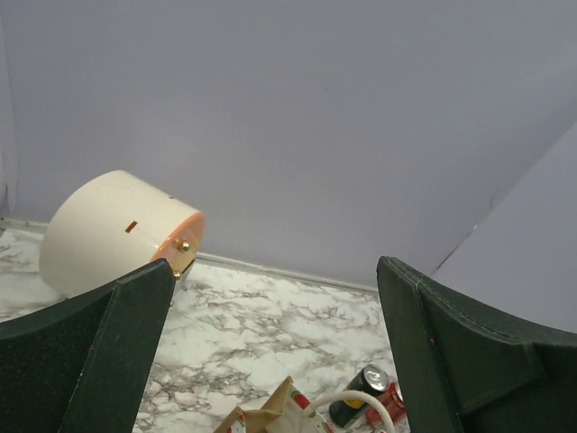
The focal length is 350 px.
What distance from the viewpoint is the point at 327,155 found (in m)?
0.792

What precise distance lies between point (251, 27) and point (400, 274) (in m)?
0.603

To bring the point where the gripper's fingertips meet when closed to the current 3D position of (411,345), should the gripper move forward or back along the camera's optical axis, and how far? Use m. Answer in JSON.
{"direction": "back", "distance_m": 0.038}

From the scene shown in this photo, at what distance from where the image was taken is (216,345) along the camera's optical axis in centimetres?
72.8

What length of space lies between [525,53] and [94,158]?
0.905m

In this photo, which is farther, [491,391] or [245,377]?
[245,377]

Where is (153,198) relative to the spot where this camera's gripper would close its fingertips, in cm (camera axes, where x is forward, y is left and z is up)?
(44.8, 22.7, 5.6)

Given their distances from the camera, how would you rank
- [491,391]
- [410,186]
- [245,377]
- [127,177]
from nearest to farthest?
[491,391] → [127,177] → [245,377] → [410,186]

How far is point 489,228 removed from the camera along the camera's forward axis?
100.8 cm

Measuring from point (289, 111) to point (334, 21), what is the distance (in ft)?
0.586

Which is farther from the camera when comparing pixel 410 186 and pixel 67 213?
pixel 410 186

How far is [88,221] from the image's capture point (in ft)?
1.742

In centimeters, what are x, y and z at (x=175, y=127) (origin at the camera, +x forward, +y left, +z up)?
(69.2, 22.9, 18.4)

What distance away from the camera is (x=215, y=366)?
2.262 ft

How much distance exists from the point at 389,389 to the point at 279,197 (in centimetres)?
47.5

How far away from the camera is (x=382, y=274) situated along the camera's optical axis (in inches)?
5.73

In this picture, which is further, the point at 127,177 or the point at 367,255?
the point at 367,255

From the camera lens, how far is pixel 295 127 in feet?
2.412

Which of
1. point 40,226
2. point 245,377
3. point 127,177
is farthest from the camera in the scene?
point 40,226

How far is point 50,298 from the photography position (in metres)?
0.650

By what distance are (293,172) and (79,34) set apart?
1.522ft

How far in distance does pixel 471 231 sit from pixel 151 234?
913mm

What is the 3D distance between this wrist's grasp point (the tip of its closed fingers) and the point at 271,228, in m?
0.754

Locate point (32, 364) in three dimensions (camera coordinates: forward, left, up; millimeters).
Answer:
(68, 50, -28)

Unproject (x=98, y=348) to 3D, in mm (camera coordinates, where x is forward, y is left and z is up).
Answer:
(91, 50, -33)

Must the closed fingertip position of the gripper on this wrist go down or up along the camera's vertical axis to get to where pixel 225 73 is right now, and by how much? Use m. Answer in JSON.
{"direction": "up", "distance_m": 0.288}

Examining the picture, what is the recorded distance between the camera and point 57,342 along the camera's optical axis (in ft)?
0.245
